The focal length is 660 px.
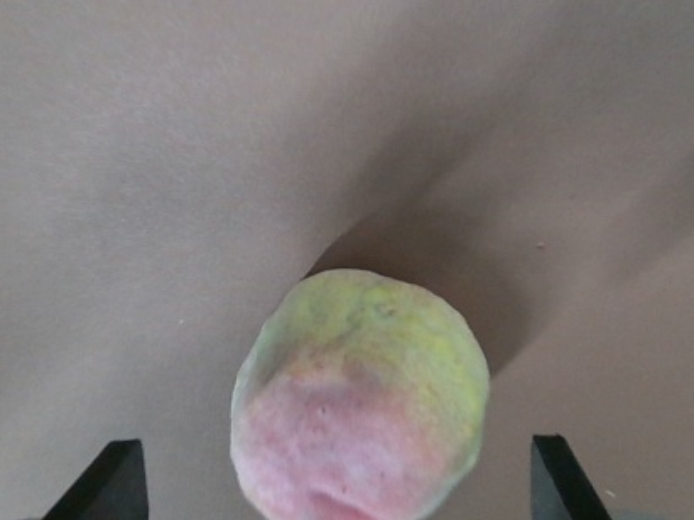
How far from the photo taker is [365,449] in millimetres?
159

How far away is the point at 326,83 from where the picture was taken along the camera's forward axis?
0.190 metres

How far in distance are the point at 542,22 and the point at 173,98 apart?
11.2 cm

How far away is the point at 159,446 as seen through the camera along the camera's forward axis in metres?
0.262

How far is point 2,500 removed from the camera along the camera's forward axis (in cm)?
28.3

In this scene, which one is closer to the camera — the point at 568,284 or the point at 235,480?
the point at 568,284

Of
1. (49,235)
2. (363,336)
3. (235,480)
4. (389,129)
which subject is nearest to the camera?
(363,336)

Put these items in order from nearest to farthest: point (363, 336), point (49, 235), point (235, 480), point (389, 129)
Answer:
point (363, 336), point (389, 129), point (49, 235), point (235, 480)

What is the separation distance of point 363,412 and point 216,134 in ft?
0.320

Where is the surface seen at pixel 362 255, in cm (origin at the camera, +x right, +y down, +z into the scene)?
(0.5, -0.2, 21.4)

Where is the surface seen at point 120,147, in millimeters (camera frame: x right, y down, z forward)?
(-72, -36, 209)

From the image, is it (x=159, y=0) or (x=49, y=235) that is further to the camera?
(x=49, y=235)

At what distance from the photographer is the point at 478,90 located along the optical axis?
0.609ft

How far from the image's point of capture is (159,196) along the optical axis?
0.215 m

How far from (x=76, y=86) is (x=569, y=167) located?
15.3 centimetres

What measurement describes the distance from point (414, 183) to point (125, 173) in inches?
3.66

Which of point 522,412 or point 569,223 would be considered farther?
point 522,412

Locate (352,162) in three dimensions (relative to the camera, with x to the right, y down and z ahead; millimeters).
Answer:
(2, -30, 200)

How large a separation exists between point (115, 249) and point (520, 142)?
0.451ft

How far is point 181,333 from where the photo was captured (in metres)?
0.237

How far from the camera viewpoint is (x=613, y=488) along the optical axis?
0.805 feet

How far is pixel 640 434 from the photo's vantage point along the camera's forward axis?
0.781 feet

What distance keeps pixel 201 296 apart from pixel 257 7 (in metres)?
0.099
